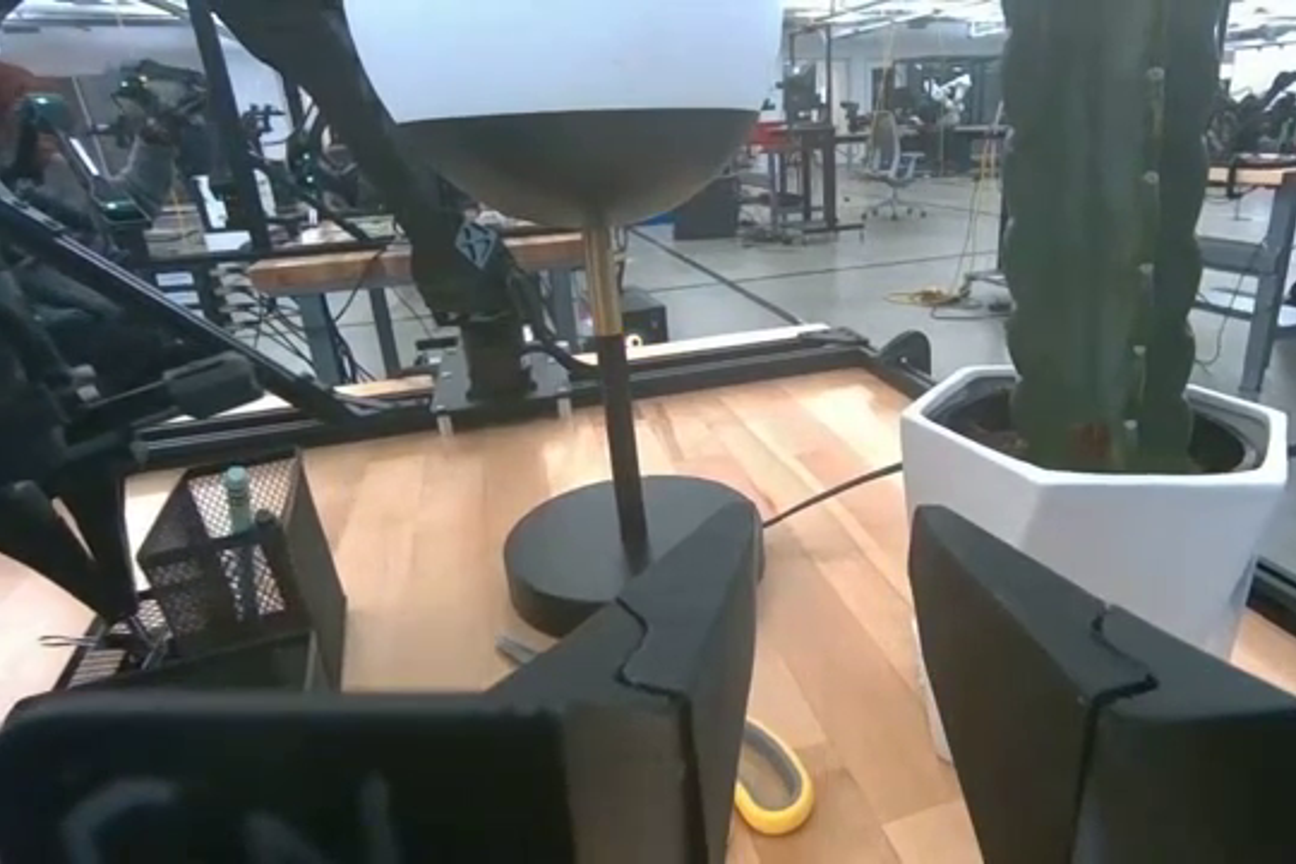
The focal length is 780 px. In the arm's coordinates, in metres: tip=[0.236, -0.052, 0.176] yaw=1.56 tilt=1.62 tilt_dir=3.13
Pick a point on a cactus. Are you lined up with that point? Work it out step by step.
Cactus: pixel (1124, 229)
Where the gripper would land, going straight down: below the picture
Error right in the picture ≈ 0.111 m
Error up in the picture ≈ 0.167 m
Picture right, in the arm's axes = (cos(yaw), sin(yaw)) = (cos(1.56), sin(1.56)) = (0.011, 1.000)
Picture up, in the arm's axes = (-sin(yaw), cos(yaw)) = (-1.000, 0.011)
Move = error right × picture right + error up × picture up = 0.111 × (0.011, 1.000) + 0.167 × (-1.000, 0.011) = (-0.166, 0.113) m
Goal = tip + move = (0.236, -0.052) + (-0.166, 0.113) = (0.070, 0.061) m
Length of the move = √((-0.166)² + 0.113²) = 0.201 m
Lined up (within 0.02 m)? 0.201 ≥ 0.02, so no
